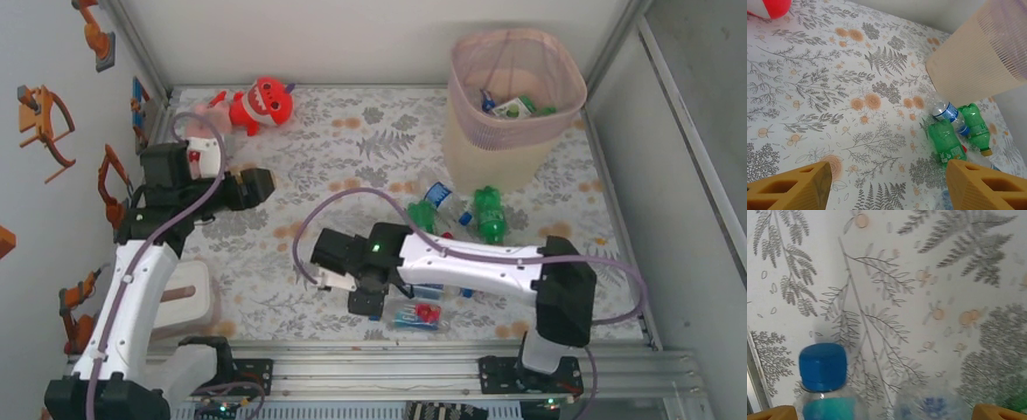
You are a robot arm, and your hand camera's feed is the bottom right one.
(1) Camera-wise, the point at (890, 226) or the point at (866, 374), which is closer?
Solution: point at (890, 226)
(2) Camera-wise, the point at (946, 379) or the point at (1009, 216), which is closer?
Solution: point at (1009, 216)
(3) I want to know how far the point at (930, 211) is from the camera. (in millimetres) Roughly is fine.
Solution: 180
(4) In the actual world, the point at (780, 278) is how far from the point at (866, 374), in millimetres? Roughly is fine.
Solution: 96
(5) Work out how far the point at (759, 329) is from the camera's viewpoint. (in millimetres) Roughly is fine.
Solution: 180
